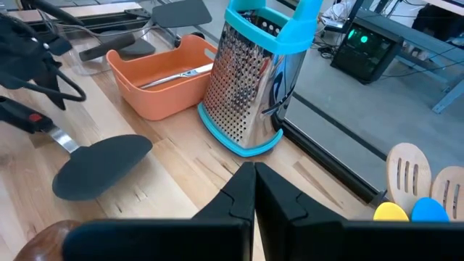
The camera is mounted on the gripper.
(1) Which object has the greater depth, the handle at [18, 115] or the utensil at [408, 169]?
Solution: the handle
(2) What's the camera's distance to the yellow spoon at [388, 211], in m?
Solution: 0.266 m
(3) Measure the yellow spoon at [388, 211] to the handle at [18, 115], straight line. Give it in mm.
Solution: 517 mm
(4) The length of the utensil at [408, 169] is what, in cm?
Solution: 8.9 cm
